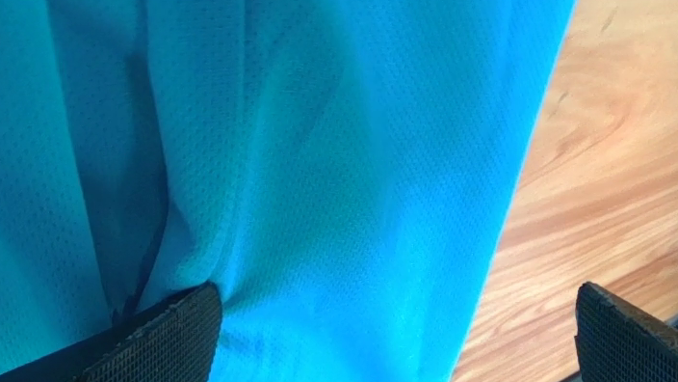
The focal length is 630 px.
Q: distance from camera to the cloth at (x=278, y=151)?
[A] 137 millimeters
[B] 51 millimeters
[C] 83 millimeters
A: A
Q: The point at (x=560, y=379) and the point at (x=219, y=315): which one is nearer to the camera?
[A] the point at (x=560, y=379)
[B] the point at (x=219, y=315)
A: B
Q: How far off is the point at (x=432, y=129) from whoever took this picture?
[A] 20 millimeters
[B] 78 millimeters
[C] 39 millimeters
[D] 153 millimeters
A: D
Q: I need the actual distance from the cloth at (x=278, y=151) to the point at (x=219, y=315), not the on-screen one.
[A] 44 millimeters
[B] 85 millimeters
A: A
